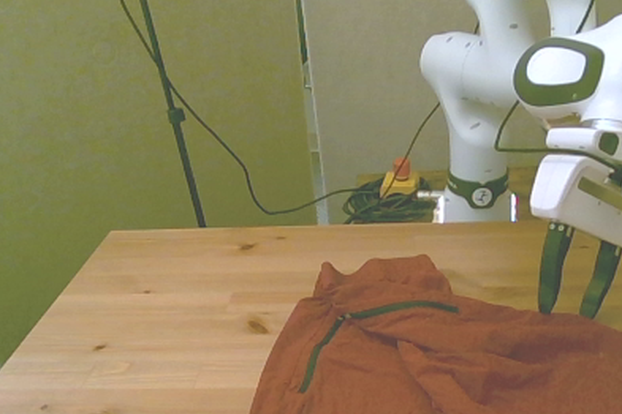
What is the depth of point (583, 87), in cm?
68.4
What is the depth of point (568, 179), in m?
0.642
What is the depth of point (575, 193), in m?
0.659
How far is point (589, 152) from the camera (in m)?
0.651
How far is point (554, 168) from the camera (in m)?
0.656
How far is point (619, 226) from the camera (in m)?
0.724
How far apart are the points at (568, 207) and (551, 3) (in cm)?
33.0
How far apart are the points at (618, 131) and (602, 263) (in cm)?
15.9
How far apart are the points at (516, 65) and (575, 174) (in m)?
0.168
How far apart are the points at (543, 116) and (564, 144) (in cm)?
9.7
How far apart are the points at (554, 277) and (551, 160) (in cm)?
12.8
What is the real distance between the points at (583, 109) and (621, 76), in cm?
5.2
